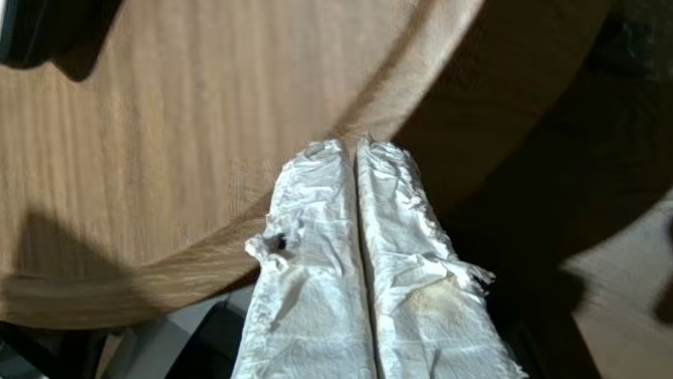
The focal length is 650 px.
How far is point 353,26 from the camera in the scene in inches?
7.16

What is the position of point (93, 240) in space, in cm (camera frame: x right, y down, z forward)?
(-8.9, 1.9, 23.0)

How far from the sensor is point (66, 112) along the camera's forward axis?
0.765 feet

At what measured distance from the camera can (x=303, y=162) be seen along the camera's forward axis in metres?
0.114

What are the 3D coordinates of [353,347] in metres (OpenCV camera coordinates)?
(0.002, 0.020, 0.081)

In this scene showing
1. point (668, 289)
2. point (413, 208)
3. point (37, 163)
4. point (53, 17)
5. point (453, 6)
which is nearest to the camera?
point (413, 208)

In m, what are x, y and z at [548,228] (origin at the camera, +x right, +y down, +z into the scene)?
(0.238, 0.044, 0.750)

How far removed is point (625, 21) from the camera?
706mm

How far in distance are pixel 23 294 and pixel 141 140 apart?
0.079 meters

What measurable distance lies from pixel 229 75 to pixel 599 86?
2.007ft

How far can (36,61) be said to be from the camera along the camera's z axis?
205 mm

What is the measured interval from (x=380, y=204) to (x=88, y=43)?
0.162 m

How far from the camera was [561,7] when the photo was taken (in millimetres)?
211

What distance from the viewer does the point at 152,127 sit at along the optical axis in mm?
217

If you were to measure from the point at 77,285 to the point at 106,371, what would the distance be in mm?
515

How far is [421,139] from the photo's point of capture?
0.185 m

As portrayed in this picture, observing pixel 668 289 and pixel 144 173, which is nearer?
pixel 144 173

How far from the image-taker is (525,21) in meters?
0.193

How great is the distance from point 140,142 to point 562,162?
61.0cm

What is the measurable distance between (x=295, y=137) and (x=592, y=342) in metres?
0.642

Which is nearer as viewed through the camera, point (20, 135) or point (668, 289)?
point (20, 135)

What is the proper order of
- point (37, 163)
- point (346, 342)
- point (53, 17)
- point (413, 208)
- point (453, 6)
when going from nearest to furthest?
point (346, 342) → point (413, 208) → point (453, 6) → point (53, 17) → point (37, 163)

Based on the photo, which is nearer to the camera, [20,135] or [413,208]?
[413,208]
